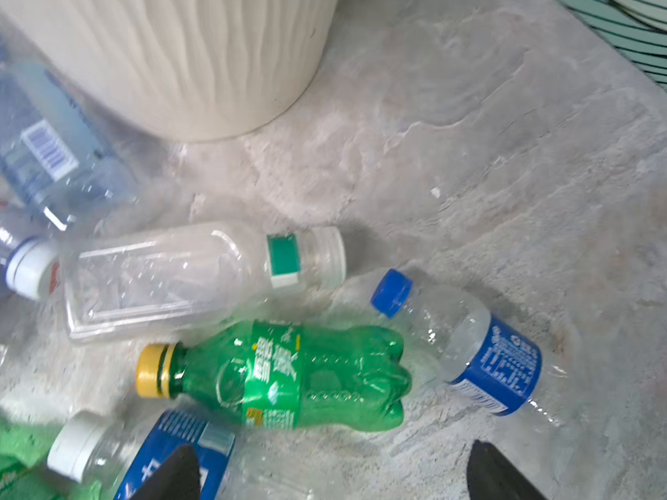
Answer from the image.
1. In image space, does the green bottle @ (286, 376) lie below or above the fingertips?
above
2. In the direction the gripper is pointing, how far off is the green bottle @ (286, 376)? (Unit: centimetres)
9.4
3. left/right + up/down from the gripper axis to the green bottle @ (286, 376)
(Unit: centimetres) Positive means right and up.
-2.3, -6.2
